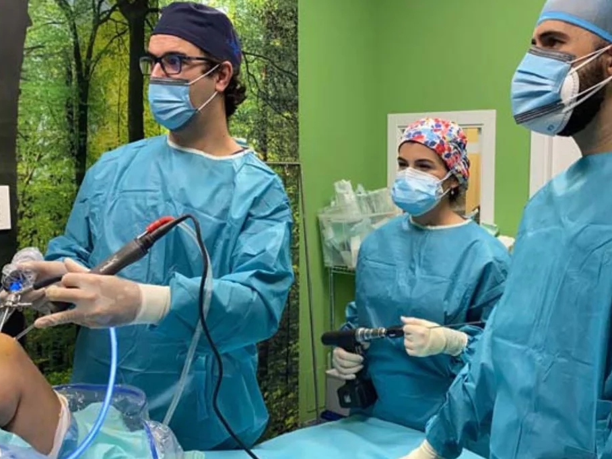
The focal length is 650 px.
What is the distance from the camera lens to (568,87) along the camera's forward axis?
3.72 feet

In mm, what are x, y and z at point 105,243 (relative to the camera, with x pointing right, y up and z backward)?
(-474, -34, -1531)

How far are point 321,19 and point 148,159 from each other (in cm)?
160

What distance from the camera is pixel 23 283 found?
4.25 ft

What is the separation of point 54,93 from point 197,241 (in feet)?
2.87

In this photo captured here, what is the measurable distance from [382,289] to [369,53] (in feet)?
5.09

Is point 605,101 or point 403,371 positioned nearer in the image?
point 605,101

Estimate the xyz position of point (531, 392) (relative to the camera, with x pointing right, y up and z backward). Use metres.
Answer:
(0.39, -0.29, -1.14)

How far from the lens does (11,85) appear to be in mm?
1877

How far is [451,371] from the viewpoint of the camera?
75.0 inches

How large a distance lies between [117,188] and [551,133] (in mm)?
996

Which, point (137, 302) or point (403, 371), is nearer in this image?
point (137, 302)

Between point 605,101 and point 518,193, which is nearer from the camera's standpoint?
point 605,101

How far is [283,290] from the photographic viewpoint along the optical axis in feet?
4.80

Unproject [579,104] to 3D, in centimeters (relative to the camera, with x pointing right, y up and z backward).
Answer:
(48, 22, -114)

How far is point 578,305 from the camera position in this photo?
1090mm

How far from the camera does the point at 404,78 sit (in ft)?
10.2

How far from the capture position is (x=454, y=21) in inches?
114

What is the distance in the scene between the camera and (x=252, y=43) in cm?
259

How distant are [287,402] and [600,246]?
6.45 ft

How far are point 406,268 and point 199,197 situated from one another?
0.79 metres

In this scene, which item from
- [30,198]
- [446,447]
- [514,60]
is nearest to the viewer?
[446,447]

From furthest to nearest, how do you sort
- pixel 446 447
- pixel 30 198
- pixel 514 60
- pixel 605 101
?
pixel 514 60 → pixel 30 198 → pixel 446 447 → pixel 605 101
